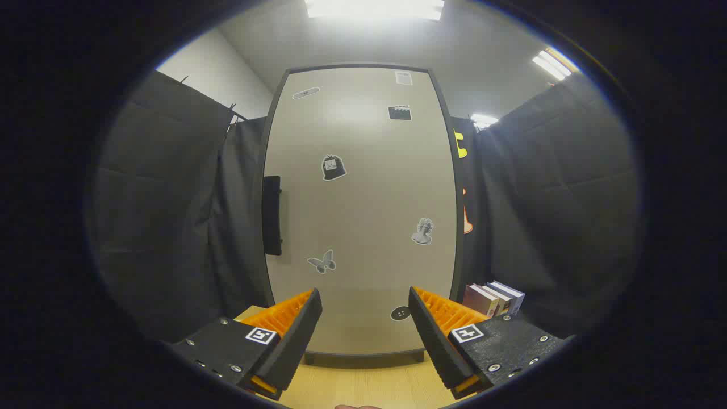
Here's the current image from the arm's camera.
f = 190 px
What's the depth to the closed cabinet door at (363, 210)? Give it in centimeters. Leave out the unit.
Answer:
29.7
distance camera the butterfly at (322, 262)
Give it in centimeters. Leave out the unit.
Answer:
29.2
Is the dark vertical handle at (272, 215) less than 20 centimetres away from where the picture was taken?
Answer:
no
Determine whether the bust at (422, 231) or the spot at (509, 130) is closer to the camera.
Answer:
bust at (422, 231)
Taking the spot at (407, 212) as the closer one, how much farther is the spot at (457, 91)? Give it in centimeters. Leave out the unit.
Answer:
147.5
